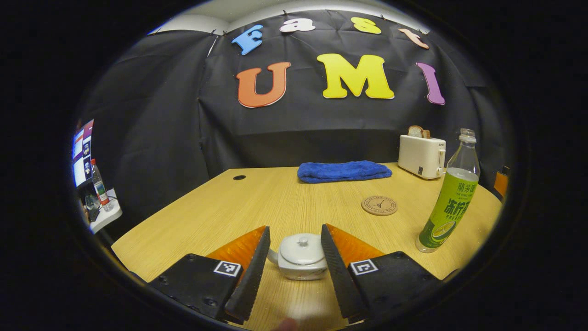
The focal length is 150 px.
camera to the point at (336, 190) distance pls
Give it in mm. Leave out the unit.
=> 417
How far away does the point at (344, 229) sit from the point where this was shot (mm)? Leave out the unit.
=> 239
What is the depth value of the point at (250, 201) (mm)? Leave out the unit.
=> 384
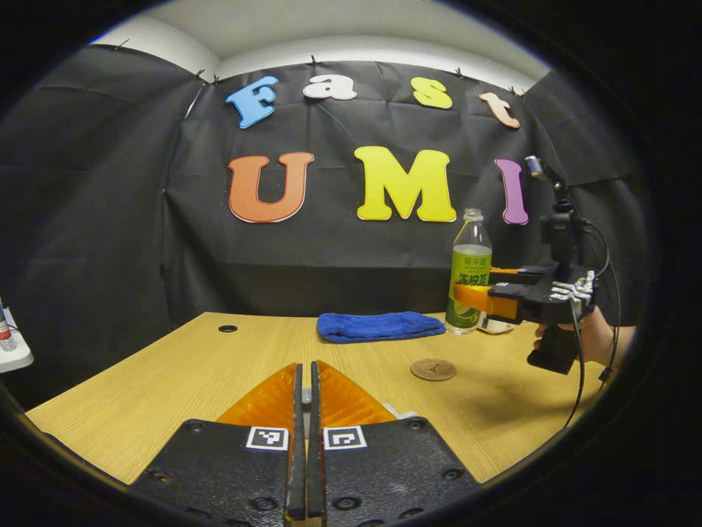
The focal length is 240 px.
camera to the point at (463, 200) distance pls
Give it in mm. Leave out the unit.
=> 729
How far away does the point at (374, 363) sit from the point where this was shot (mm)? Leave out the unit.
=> 426
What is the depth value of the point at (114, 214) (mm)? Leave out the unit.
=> 447
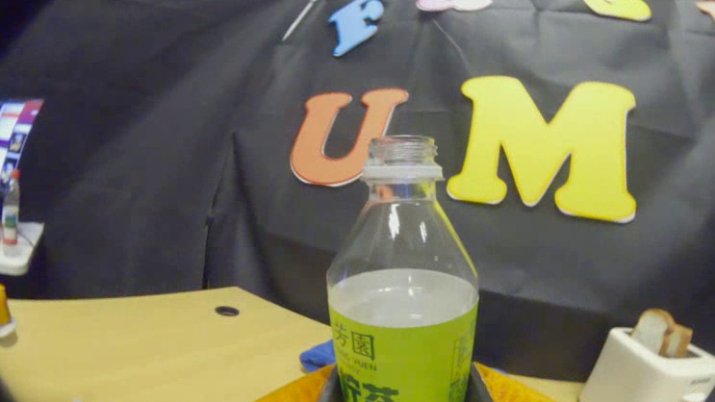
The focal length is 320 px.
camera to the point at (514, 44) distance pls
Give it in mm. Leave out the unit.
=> 582
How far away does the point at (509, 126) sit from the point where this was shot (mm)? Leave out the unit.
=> 530
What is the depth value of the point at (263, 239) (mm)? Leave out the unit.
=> 819
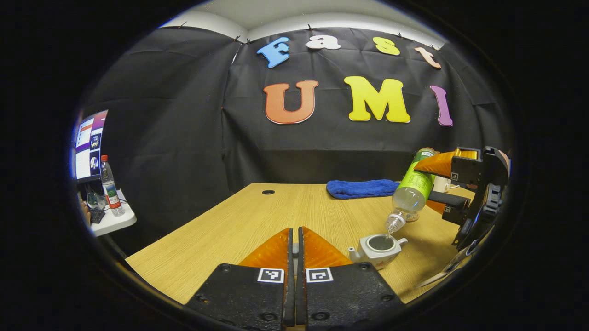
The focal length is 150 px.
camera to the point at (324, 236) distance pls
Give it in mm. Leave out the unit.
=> 287
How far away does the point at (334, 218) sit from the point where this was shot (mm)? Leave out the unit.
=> 368
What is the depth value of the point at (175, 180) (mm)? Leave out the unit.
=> 557
